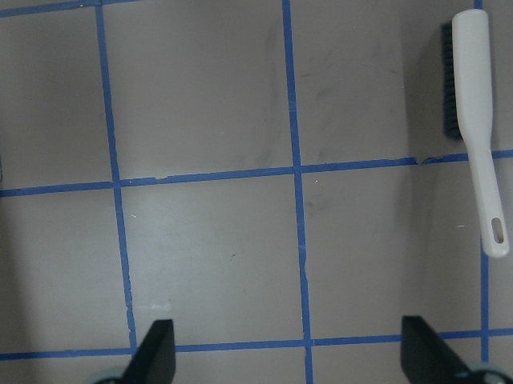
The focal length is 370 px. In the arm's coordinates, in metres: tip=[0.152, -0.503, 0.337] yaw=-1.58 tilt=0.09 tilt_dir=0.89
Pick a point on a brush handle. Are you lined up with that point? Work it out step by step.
Brush handle: at (494, 234)
Where the gripper would land: (285, 225)
Error right in the picture ~ 0.226 m
Error up in the picture ~ -0.001 m
Picture right, in the arm's axes = (cos(yaw), sin(yaw)) = (cos(-1.58), sin(-1.58)) = (-0.009, -1.000)
Picture up, in the arm's axes = (-sin(yaw), cos(yaw)) = (1.000, -0.009)
Move = error right * picture right + error up * picture up = 0.226 * (-0.009, -1.000) + (-0.001) * (1.000, -0.009) = (-0.003, -0.226) m
New position = tip + move = (0.152, -0.503) + (-0.003, -0.226) = (0.149, -0.729) m
Length of the move = sqrt((-0.003)**2 + (-0.226)**2) = 0.226 m
Lined up (within 0.02 m)? 0.226 >= 0.02, so no
